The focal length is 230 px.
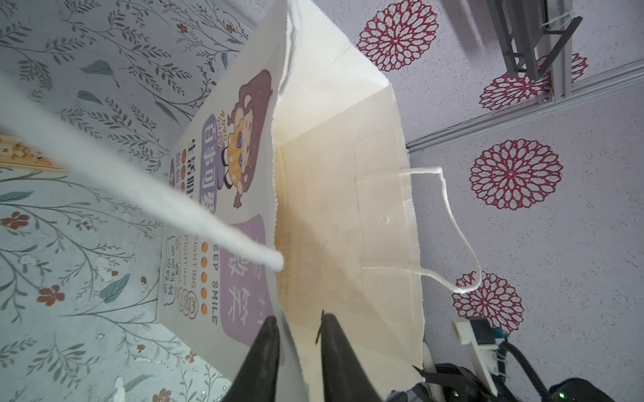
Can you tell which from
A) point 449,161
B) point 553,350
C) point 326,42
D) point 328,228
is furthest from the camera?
point 449,161

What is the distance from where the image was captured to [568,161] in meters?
0.61

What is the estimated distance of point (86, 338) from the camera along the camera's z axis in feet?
0.80

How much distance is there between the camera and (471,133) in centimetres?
77.6

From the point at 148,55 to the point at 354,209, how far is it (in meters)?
0.36

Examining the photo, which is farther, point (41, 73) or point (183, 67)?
point (183, 67)

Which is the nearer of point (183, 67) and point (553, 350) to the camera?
point (183, 67)

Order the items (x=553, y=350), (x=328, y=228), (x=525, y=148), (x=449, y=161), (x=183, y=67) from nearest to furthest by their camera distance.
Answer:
(x=328, y=228) → (x=183, y=67) → (x=553, y=350) → (x=525, y=148) → (x=449, y=161)

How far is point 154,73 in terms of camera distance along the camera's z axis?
333mm

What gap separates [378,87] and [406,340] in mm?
187

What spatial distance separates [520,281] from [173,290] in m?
0.86

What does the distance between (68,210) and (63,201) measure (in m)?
0.01

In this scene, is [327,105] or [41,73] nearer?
[327,105]

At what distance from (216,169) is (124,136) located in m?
0.23

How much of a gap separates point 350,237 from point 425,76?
23.32 inches

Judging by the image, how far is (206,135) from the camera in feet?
0.64

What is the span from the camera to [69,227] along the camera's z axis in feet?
0.83

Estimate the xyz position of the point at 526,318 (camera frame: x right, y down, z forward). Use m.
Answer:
(0.608, 0.309, 0.621)

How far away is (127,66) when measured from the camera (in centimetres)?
31.6

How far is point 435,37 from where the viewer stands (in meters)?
0.51

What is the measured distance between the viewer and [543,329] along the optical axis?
59.4 cm

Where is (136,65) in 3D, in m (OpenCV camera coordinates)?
(-0.243, -0.179, 0.322)

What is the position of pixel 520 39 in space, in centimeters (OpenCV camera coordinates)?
(35.2, -24.4, 36.9)
